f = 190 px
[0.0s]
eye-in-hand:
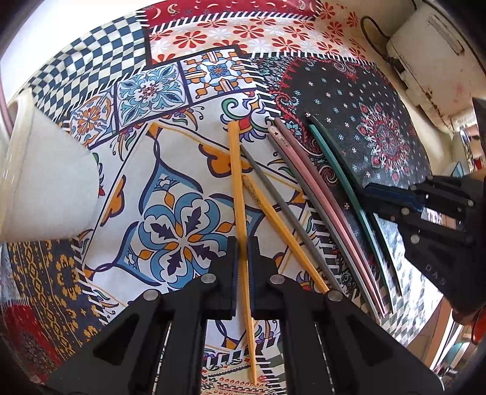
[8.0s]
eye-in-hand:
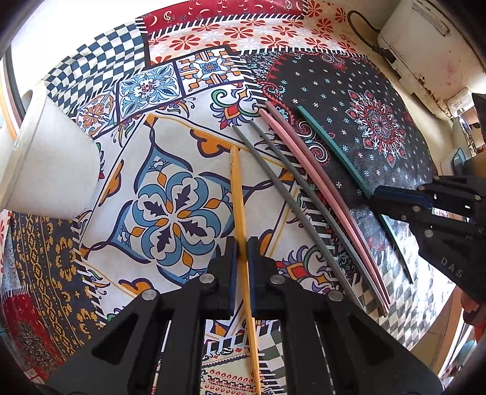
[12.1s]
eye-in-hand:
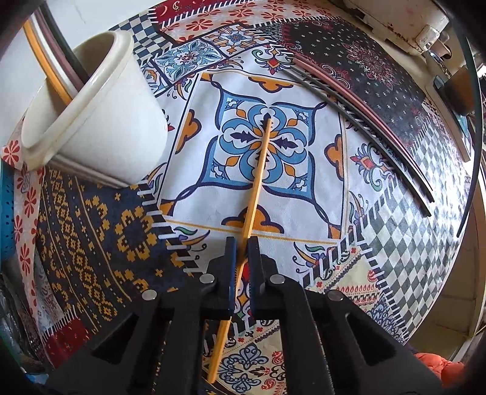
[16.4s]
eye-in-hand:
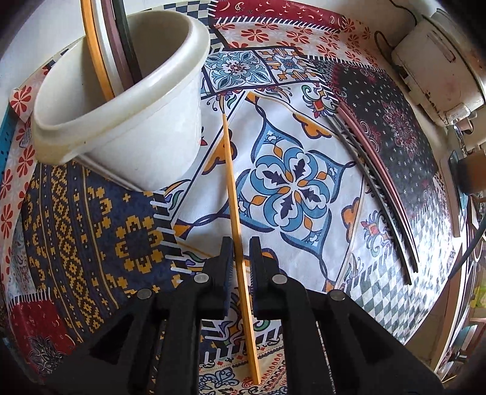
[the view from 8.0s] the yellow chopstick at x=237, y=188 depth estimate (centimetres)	13.0
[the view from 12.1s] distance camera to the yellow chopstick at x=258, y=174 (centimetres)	13.6
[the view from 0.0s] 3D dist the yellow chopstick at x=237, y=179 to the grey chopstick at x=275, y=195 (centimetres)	3.1
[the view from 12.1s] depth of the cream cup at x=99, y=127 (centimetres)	6.3
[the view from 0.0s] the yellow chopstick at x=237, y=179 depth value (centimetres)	12.6
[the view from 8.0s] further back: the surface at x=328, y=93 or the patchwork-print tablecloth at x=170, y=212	surface at x=328, y=93
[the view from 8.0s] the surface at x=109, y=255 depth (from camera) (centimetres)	11.6
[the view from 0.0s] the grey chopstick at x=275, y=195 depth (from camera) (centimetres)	13.6
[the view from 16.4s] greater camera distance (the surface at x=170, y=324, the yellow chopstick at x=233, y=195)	yellow chopstick at x=233, y=195
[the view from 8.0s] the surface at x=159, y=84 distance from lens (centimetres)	15.0
